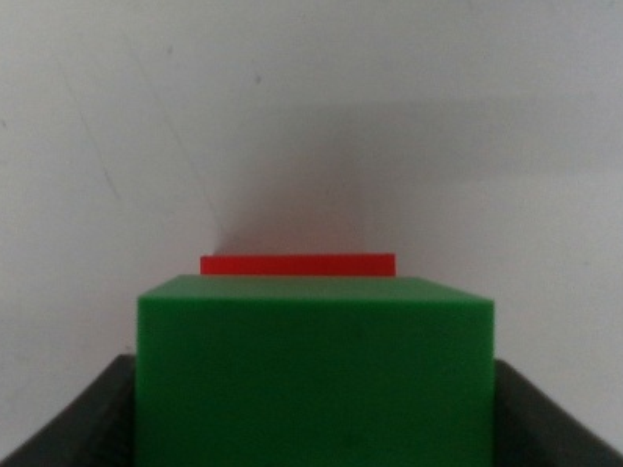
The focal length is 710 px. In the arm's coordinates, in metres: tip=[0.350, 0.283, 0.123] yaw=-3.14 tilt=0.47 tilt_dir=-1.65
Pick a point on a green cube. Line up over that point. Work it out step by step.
Green cube: at (315, 378)
Going straight down, the gripper lands at: (298, 425)
Gap right in the picture ≈ 0.001 m
Gap up in the picture ≈ 0.009 m
Picture right, in the arm's axes = (cos(yaw), sin(yaw)) = (cos(-3.14), sin(-3.14)) = (-1.000, -0.002)
Picture up, in the arm's axes = (-sin(yaw), cos(yaw)) = (0.002, -1.000)
Move = gap right × picture right + gap up × picture up = 0.001 × (-1.000, -0.002) + 0.009 × (0.002, -1.000) = (-0.001, -0.009) m
Target = tip + move = (0.350, 0.283) + (-0.001, -0.009) = (0.349, 0.274) m
Distance to move = √((-0.001)² + (-0.009)²) = 0.009 m
Lined up to begin with (within 0.02 m)? 0.009 < 0.02, so yes
